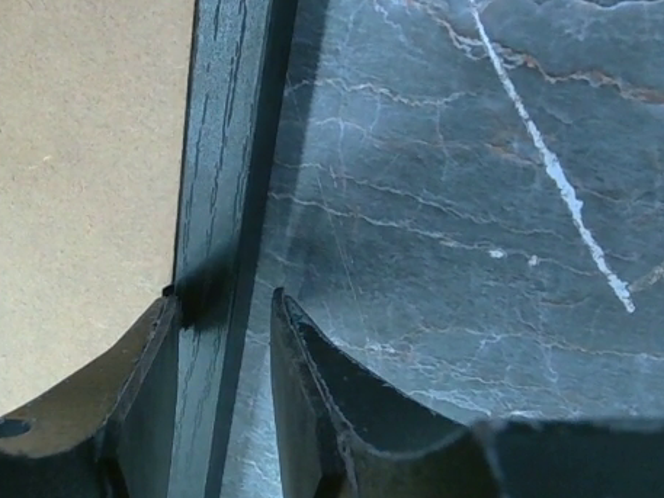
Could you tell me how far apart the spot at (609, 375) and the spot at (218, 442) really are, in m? 0.103 metres
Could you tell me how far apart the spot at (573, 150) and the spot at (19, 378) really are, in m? 0.165 metres
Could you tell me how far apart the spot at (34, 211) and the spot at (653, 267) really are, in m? 0.140 metres
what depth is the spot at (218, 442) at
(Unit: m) 0.181 metres
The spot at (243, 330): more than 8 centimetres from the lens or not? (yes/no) Yes
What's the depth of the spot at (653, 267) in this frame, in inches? 5.2 inches
